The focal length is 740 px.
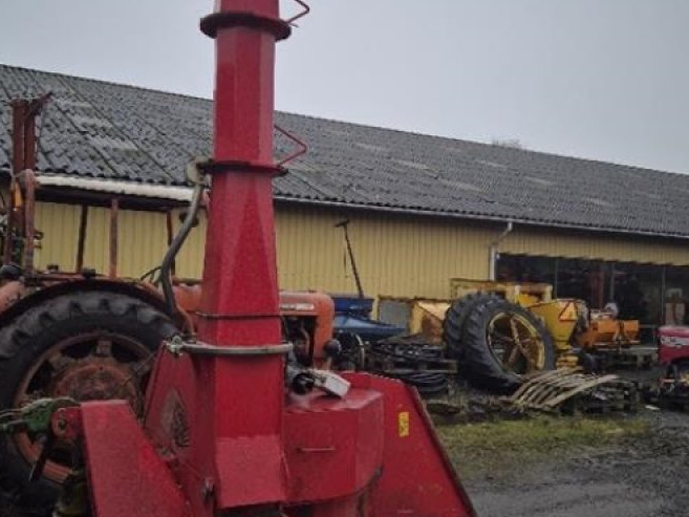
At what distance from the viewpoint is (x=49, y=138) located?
40.5ft

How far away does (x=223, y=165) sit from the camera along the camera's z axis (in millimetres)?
2477

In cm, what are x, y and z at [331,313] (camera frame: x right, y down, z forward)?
(-13, 55, 748)

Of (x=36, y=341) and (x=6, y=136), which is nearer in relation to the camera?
(x=36, y=341)

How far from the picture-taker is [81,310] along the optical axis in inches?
191

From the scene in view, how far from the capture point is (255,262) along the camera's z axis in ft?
8.18

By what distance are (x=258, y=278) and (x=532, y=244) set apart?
46.6ft

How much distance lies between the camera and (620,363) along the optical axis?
1441cm

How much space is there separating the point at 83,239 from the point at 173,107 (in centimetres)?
1128

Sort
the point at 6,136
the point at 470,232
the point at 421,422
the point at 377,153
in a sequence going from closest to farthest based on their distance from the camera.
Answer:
the point at 421,422, the point at 6,136, the point at 470,232, the point at 377,153

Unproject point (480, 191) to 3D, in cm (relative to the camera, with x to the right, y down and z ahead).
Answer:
(307, -151, 1680)

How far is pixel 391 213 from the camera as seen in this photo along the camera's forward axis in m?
14.0

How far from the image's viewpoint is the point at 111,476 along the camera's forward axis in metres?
2.50

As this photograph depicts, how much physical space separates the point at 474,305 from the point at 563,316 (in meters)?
2.29

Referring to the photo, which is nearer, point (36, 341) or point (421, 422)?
point (421, 422)

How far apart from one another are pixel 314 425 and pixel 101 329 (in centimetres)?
265

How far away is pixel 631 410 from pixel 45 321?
25.8 ft

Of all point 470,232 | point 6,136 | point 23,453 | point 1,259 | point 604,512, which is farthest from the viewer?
point 470,232

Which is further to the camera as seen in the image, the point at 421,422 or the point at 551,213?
the point at 551,213

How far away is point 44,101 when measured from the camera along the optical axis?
6.78m

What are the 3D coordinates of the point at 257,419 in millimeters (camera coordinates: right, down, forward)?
(-290, 539, 2475)

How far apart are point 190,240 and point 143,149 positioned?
260 centimetres

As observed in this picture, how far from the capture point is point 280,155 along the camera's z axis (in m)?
15.0
